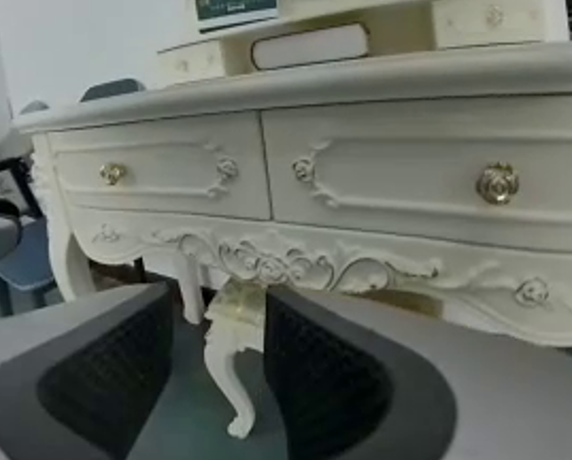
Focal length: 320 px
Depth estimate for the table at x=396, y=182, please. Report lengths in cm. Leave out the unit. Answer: 26.0
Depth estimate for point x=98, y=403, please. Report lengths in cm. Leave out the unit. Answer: 7.7
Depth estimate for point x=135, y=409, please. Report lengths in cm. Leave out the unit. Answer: 9.5
